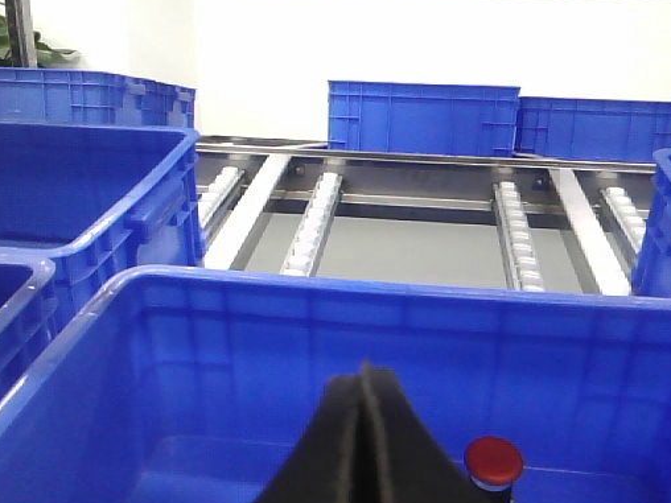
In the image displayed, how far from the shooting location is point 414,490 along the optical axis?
0.251 ft

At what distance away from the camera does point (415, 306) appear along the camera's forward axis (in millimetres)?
470

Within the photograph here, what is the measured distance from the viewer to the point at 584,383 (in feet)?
1.587

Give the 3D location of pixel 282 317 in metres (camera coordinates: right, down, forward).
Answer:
(-0.040, 0.049, 0.488)

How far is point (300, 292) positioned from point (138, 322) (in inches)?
4.99

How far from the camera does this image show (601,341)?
0.466 m

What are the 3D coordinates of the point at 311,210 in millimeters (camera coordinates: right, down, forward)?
(-38, -64, 1011)

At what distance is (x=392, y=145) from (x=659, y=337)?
1.096 metres

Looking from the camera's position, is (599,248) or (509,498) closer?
(509,498)

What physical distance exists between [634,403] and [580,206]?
0.551m

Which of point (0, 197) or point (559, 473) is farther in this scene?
point (0, 197)

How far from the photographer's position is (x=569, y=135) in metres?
1.779

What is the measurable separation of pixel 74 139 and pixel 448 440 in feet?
1.877

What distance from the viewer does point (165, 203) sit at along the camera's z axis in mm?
676

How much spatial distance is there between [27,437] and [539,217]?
92.2 cm

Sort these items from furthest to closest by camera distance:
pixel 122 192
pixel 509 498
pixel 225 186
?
pixel 225 186
pixel 122 192
pixel 509 498

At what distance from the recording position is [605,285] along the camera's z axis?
0.751 metres

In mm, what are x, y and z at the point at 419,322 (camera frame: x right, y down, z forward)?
(61, 52, 475)

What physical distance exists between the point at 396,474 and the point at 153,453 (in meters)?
0.504

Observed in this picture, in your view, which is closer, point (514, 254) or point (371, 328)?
point (371, 328)

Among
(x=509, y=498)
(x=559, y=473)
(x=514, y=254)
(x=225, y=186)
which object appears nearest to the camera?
(x=509, y=498)

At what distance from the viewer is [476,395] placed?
19.68 inches

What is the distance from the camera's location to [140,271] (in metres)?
0.489
